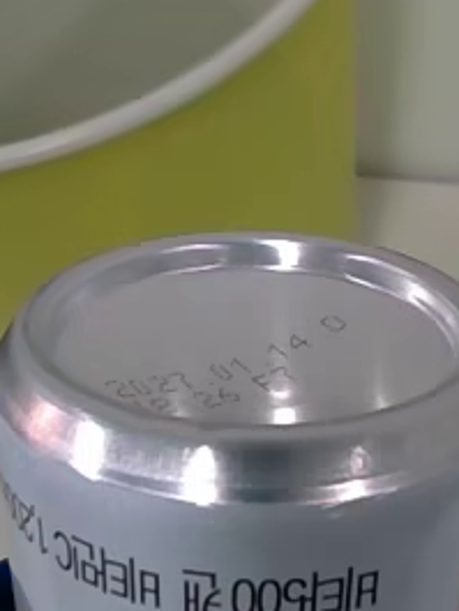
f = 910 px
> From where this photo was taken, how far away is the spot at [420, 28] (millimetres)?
391mm
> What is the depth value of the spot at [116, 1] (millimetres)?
405mm
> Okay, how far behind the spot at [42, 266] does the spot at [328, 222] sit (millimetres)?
76mm
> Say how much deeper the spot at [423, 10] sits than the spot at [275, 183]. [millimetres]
110mm
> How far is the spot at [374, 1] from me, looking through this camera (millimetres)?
385mm
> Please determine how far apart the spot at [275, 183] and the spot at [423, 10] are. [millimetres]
158mm
